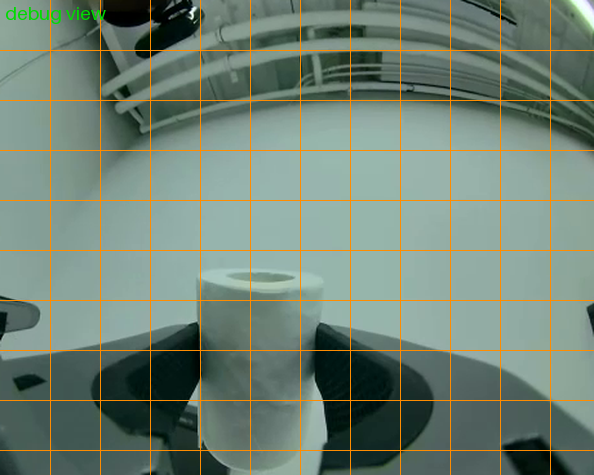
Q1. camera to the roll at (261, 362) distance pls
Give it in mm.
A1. 81 mm

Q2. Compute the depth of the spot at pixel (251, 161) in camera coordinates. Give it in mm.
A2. 742 mm

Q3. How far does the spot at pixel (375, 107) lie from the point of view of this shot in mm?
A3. 988 mm

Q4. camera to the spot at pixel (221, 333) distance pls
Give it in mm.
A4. 82 mm

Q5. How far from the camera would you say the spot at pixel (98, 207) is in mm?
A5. 675 mm

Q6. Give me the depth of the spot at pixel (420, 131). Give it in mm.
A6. 819 mm

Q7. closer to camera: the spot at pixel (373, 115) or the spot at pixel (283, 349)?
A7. the spot at pixel (283, 349)

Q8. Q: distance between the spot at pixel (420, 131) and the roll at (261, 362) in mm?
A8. 1115 mm

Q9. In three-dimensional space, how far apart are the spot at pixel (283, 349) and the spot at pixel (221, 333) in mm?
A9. 30 mm

